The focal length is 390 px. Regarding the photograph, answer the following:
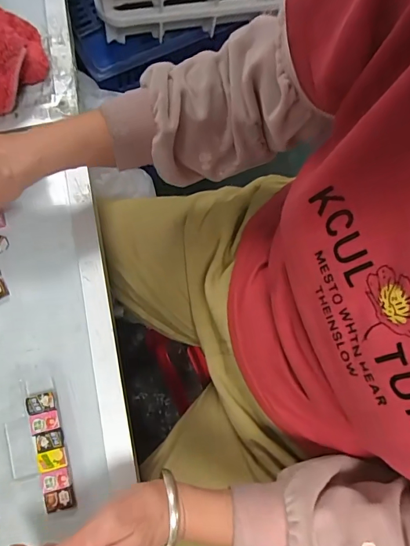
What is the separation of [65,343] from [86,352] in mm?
22

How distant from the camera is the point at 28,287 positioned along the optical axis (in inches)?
14.89

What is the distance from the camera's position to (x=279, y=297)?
0.34 m

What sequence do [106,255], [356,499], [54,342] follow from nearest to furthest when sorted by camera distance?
1. [356,499]
2. [54,342]
3. [106,255]

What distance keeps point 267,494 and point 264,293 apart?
173 millimetres

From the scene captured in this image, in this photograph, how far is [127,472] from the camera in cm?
32.6

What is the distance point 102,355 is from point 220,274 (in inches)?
6.19

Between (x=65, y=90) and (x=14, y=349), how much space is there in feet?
0.99

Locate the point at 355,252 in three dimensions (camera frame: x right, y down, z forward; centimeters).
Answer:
(8.6, -0.9, 24.5)

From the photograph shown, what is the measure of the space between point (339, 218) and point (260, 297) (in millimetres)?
142

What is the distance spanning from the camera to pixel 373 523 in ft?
0.92

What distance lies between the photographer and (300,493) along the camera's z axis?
0.935 ft

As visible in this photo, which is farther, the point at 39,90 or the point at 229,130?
the point at 39,90

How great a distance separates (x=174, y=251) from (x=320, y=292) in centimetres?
25.2

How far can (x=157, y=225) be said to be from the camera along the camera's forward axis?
1.647 ft

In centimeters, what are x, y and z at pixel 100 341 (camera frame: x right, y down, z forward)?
(-10.6, 7.1, 37.0)

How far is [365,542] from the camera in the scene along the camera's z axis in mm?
272

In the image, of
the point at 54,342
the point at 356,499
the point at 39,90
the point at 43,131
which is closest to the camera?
the point at 356,499

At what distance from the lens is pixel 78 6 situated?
79.4cm

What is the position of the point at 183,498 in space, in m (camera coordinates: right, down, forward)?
(-0.019, 0.182, 0.297)

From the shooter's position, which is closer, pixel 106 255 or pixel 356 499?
pixel 356 499

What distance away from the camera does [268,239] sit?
0.41m

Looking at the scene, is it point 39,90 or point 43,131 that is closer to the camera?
point 43,131
